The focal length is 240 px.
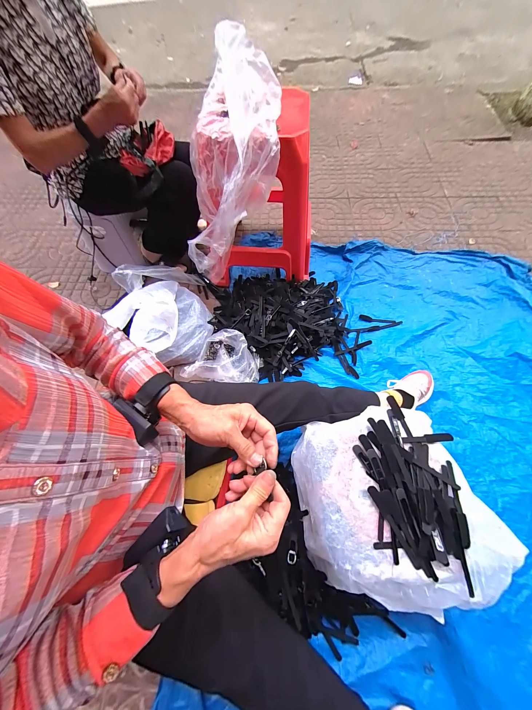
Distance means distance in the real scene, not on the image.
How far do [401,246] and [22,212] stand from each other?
1.993 meters

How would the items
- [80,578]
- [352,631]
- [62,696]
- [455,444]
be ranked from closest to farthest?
[62,696], [80,578], [352,631], [455,444]

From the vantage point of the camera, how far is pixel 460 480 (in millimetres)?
483

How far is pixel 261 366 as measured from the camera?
0.853m

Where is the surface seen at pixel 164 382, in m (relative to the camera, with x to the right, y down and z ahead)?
(-0.136, 0.036, 0.323)

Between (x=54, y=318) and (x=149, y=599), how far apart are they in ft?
0.957

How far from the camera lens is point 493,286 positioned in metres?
1.024

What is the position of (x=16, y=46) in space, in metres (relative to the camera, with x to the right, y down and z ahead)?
(-0.557, -0.689, 0.540)

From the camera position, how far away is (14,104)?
565mm

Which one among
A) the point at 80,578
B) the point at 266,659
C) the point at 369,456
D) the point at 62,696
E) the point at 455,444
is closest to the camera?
the point at 62,696

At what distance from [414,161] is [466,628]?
2.068 metres

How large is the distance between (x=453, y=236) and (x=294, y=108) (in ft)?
3.205

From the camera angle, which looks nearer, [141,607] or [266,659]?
[141,607]

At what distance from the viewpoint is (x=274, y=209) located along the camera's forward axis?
1255mm

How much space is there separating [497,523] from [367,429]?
1.131 ft

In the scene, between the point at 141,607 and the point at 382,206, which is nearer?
the point at 141,607

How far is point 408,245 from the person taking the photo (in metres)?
1.168

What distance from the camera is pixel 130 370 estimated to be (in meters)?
0.324

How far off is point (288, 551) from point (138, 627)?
381 millimetres

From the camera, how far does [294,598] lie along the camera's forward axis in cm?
50.6

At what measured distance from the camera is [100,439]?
0.758 feet

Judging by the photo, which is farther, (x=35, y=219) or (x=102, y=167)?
(x=35, y=219)

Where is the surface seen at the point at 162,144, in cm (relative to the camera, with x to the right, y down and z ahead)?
(-32.4, -65.7, 75.5)
